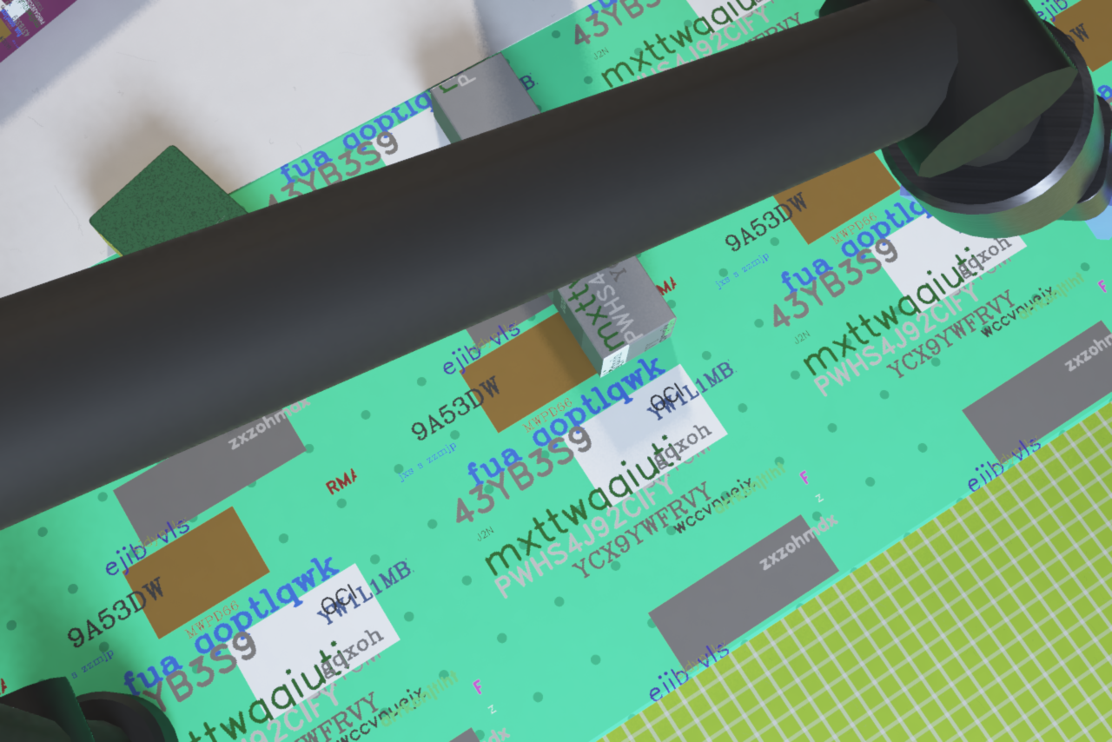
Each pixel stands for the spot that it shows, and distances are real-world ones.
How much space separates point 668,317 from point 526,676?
21.0 cm

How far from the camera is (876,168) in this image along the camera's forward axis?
0.80 meters

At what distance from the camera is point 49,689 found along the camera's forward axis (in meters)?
0.58

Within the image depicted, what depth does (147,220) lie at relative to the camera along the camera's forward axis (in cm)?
74.7

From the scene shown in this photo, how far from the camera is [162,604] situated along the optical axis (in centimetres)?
72.5

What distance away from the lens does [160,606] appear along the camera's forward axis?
724mm

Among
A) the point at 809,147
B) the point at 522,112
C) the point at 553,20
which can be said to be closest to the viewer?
the point at 809,147

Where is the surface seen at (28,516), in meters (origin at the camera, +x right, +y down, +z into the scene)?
(-0.101, 0.028, 0.255)

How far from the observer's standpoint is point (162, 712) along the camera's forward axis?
27.63 inches

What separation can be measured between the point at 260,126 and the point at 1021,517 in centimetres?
102.8

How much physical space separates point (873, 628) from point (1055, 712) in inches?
8.31

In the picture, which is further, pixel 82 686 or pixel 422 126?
pixel 422 126

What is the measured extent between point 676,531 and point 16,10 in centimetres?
49.2

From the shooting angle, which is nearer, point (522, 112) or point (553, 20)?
point (522, 112)

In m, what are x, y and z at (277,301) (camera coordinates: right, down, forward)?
(-0.056, -0.014, 0.267)

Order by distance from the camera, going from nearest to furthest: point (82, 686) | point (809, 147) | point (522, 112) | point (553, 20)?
point (809, 147) < point (82, 686) < point (522, 112) < point (553, 20)

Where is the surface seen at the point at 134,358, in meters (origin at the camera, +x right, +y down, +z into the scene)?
(-0.079, -0.002, 0.251)

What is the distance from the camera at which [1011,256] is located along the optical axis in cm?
78.8

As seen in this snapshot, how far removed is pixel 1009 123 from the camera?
40.8cm

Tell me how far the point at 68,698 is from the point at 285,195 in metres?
0.32

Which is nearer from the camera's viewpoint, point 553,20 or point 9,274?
point 9,274

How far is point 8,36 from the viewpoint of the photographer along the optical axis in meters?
0.80

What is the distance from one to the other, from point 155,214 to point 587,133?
0.49m
